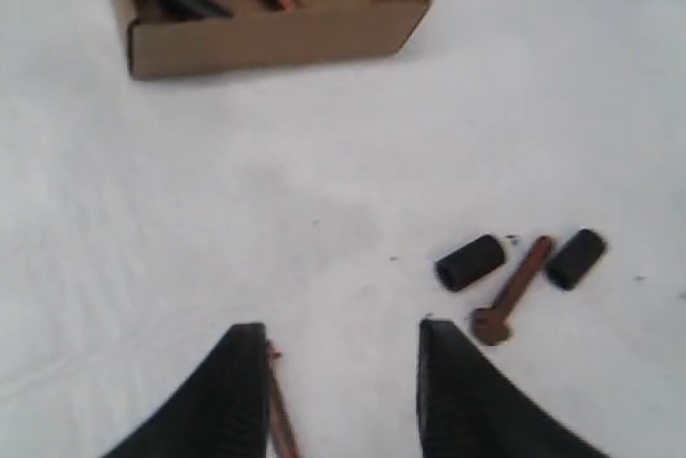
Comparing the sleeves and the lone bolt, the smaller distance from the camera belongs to the lone bolt.
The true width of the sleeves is 1.8 centimetres.
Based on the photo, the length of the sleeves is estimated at 3.8 centimetres.
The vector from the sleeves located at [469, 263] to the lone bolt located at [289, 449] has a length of 12.4 centimetres.
